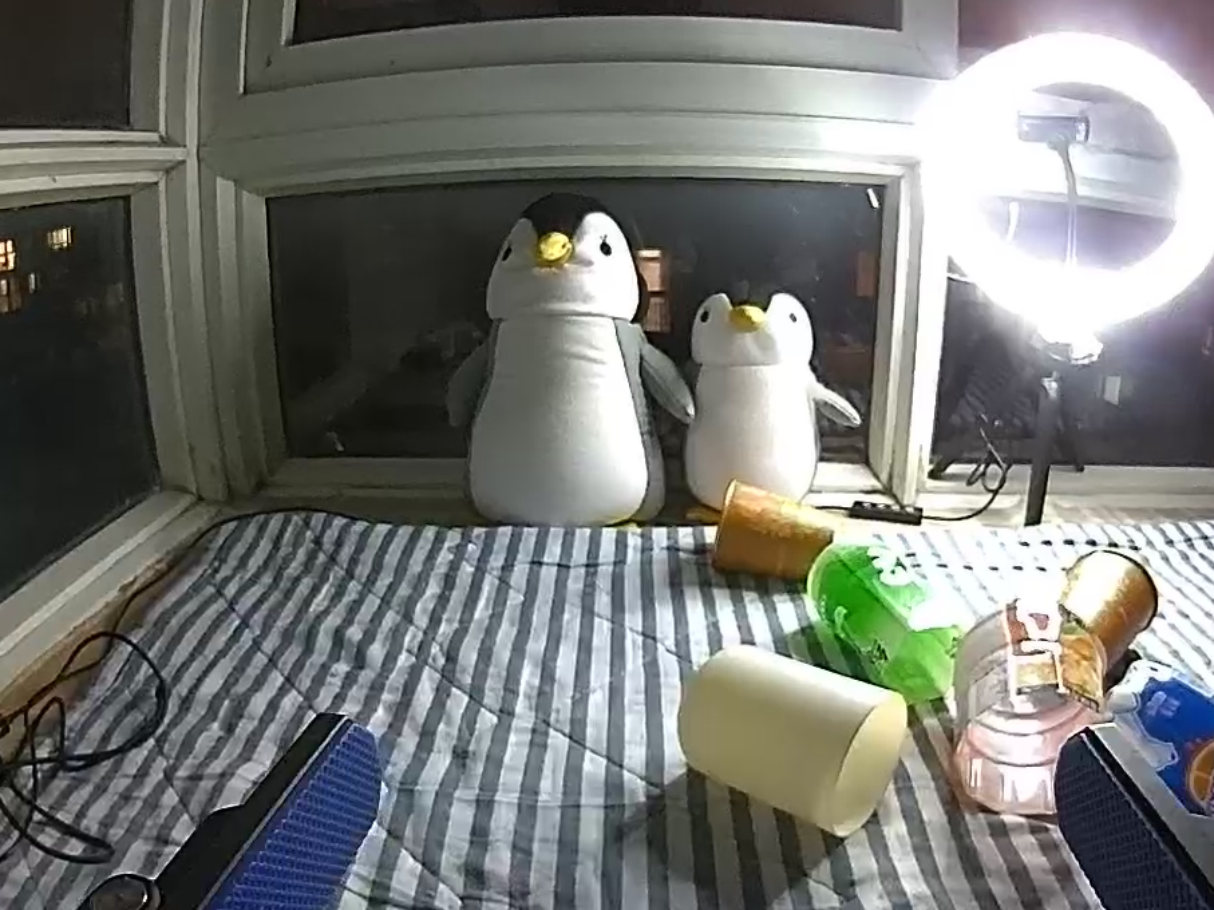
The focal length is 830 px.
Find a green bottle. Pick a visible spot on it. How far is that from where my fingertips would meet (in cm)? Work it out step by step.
Where the fingertips would meet: pixel (716, 691), depth ≈ 13.1 cm
Green bottle: pixel (874, 602), depth ≈ 50.7 cm
Ahead = object depth − fingertip depth = 50.7 − 13.1 = 37.6 cm
Right of the fingertips ≈ 9.8 cm
Down from the fingertips ≈ 4.4 cm
Straight-line distance = √(ahead² + right² + down²) = √(37.6² + 9.8² + 4.4²) = 39.1 cm
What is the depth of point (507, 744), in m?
0.445
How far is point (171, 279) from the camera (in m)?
0.693
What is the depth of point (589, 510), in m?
0.721
